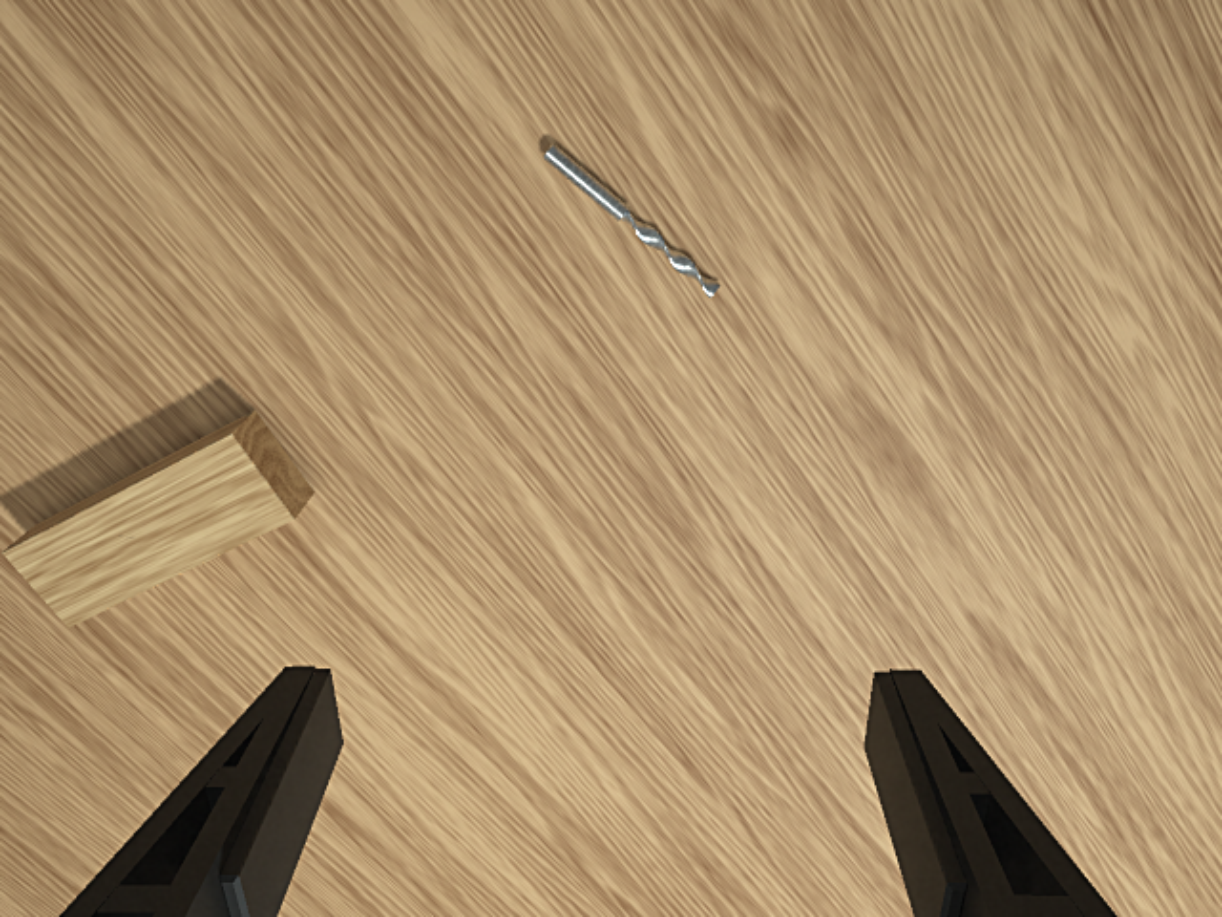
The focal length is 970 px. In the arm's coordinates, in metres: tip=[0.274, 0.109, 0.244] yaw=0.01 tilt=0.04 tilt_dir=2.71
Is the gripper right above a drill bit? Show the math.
Drill bit: at (623, 214)
Spot straight below the gripper: (647, 274)
Gap right in the image ≈ -0.008 m
Gap up in the image ≈ 0.021 m
Image right, in the arm's axes = (cos(yaw), sin(yaw)) = (cos(0.01), sin(0.01)) = (1.000, 0.010)
Image up, in the arm's axes = (-sin(yaw), cos(yaw)) = (-0.010, 1.000)
Move = gap right × image right + gap up × image up = -0.008 × (1.000, 0.010) + 0.021 × (-0.010, 1.000) = (-0.008, 0.021) m
Target = tip + move = (0.274, 0.109) + (-0.008, 0.021) = (0.266, 0.130) m
Length of the move = √((-0.008)² + 0.021²) = 0.022 m
Lined up (within 0.02 m)? 0.022 ≥ 0.02, so no
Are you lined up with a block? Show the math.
Block: at (161, 520)
Spot straight below the gripper: (647, 274)
Gap right in the image ≈ -0.178 m
Gap up in the image ≈ -0.086 m
Image right, in the arm's axes = (cos(yaw), sin(yaw)) = (cos(0.01), sin(0.01)) = (1.000, 0.010)
Image up, in the arm's axes = (-sin(yaw), cos(yaw)) = (-0.010, 1.000)
Move = gap right × image right + gap up × image up = -0.178 × (1.000, 0.010) + (-0.086) × (-0.010, 1.000) = (-0.177, -0.088) m
Target = tip + move = (0.274, 0.109) + (-0.177, -0.088) = (0.097, 0.021) m
Length of the move = √((-0.177)² + (-0.088)²) = 0.198 m
Lined up (within 0.02 m)? 0.198 ≥ 0.02, so no
